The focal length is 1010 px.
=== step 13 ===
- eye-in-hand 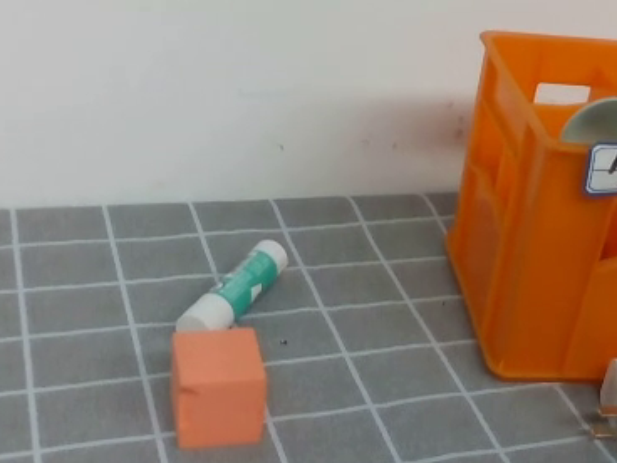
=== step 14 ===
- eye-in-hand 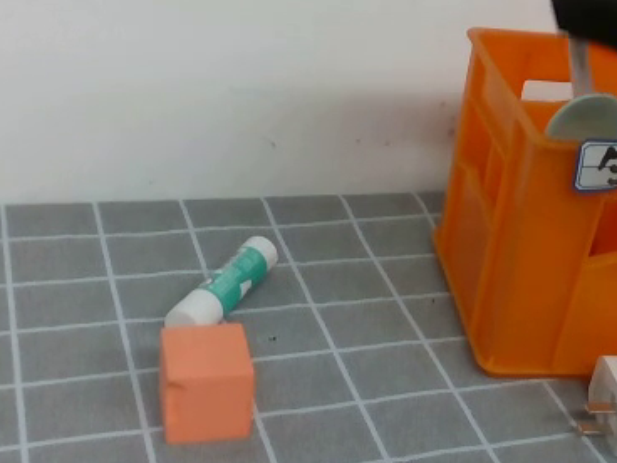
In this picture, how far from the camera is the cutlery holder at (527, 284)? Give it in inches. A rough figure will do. 19 inches.
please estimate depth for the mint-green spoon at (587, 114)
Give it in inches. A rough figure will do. 17 inches.
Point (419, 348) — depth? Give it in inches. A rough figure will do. 21 inches.
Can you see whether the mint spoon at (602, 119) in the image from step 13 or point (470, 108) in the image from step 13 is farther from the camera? Point (470, 108) in the image from step 13.
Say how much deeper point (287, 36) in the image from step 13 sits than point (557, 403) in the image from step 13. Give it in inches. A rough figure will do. 5 inches.
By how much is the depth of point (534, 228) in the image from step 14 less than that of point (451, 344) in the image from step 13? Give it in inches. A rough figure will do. 3 inches.
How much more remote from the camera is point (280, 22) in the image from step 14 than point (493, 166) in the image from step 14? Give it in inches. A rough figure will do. 4 inches.
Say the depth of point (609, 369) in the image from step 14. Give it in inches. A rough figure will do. 19 inches.
